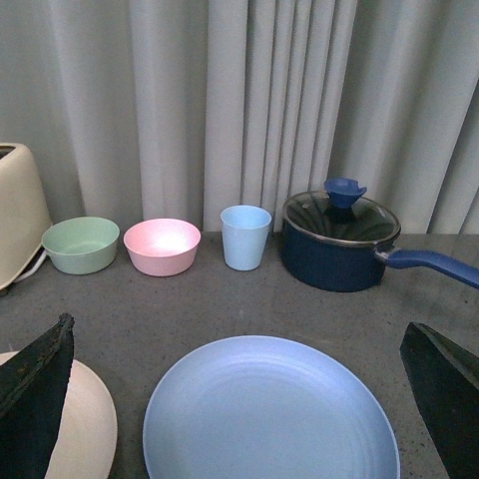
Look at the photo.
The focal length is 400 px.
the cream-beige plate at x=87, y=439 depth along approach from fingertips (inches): 5.7
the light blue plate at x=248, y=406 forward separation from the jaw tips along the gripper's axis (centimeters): 18.8
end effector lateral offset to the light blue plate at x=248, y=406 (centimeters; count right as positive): +3.9
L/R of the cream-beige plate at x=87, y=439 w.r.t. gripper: left
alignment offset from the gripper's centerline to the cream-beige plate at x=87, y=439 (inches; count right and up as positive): [-4.4, -10.3]
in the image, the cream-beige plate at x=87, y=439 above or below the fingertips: below
